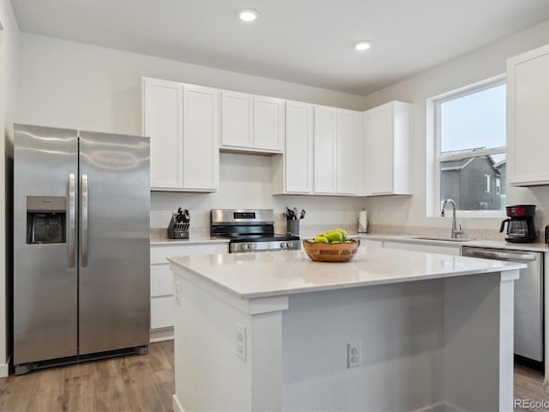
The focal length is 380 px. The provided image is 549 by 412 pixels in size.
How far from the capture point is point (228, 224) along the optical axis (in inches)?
162

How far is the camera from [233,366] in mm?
1407

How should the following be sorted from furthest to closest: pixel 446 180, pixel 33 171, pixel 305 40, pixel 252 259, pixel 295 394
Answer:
pixel 446 180, pixel 305 40, pixel 33 171, pixel 252 259, pixel 295 394

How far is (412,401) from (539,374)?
1.33 m

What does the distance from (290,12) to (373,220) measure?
2869 millimetres

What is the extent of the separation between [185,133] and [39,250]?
5.33ft

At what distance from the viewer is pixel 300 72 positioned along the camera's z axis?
4279 millimetres

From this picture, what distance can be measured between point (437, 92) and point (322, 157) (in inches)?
54.9

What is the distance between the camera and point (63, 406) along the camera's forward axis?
2.19m

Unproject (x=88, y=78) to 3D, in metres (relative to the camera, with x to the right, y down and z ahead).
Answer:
(-1.77, -1.21, 3.60)

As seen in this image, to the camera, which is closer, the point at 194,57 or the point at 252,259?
the point at 252,259

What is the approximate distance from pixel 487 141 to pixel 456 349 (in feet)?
8.00

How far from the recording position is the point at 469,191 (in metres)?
3.91

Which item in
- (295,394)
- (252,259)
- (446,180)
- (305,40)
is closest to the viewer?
(295,394)

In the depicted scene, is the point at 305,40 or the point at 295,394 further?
the point at 305,40

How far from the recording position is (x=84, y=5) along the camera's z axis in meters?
2.90

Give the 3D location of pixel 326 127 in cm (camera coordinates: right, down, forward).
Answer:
(60, -92, 447)

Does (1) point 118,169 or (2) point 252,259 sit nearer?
(2) point 252,259

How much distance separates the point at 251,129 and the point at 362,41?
1356 mm

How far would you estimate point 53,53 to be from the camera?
3.47 meters

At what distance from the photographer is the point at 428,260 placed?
1962mm

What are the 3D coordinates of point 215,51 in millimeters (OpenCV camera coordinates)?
(-584, -1511, 3733)

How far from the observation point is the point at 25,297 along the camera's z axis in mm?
2643
